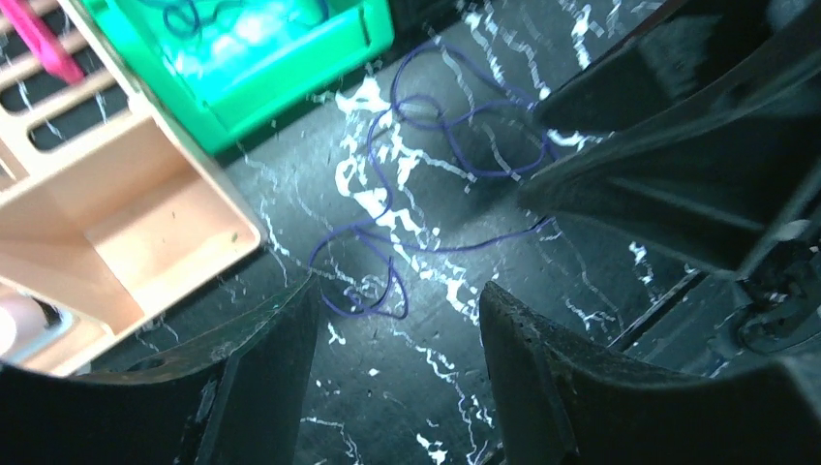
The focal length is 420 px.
If you guide a person facing the camera toward the peach file organizer at [129, 223] by clock directions, with 12 straight ahead, is it closer to 3 o'clock or 9 o'clock? -> 3 o'clock
If the photo were flipped horizontally, which side would the pink pen at [58, 63] be on, right or left? -> right
Would the NumPy slice img[:, img.shape[1] // 2:] include the part of the peach file organizer at [129, 223]? -> no
To push the pink pen at [58, 63] toward the gripper, which side of it should your hand go on, right or left, as seen from the camera? -> left
